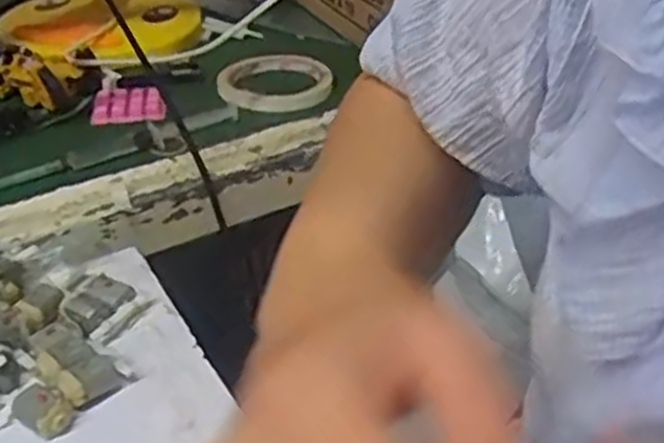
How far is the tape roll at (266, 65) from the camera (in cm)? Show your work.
Endpoints: (215, 84), (333, 84)
Real size ≈ 10.4 cm
Size in pixels = 333 - 215 = 118 px
Focal length ≈ 800 px
Distance from the camera = focal length · real size / size in pixels = 800 · 10.4 / 118 = 70.5 cm
